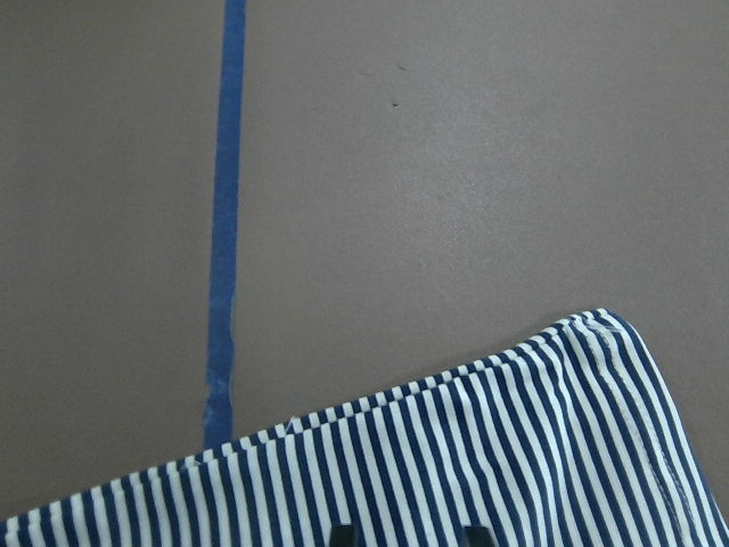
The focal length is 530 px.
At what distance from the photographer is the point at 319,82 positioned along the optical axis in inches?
9.57

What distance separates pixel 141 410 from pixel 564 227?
184mm

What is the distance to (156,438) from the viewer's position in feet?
0.608

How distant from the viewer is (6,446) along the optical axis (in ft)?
0.592

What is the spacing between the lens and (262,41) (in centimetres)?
24.8

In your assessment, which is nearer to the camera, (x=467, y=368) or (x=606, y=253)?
(x=467, y=368)

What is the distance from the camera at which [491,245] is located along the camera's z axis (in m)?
0.222

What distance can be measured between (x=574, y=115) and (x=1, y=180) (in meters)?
0.252

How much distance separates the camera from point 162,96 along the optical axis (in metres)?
0.234

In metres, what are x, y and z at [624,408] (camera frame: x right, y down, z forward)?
(0.098, 0.052, 0.199)

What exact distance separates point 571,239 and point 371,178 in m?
0.090

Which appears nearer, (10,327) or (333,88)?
(10,327)

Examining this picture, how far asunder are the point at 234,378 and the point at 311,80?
139 mm

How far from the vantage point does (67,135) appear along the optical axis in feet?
0.733

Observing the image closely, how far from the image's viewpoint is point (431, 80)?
0.249 metres

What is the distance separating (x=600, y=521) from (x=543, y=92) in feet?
0.610

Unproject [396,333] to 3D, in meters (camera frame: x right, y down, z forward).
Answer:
(0.012, 0.024, 0.205)

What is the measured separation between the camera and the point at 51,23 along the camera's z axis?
24.3 centimetres

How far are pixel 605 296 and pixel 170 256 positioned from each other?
17.7cm

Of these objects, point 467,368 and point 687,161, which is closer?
point 467,368

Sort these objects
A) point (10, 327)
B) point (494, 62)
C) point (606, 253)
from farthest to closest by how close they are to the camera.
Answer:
1. point (494, 62)
2. point (606, 253)
3. point (10, 327)

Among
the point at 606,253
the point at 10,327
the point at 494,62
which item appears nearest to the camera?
the point at 10,327

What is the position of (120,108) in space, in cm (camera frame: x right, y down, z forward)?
(-10.7, -7.1, 23.0)
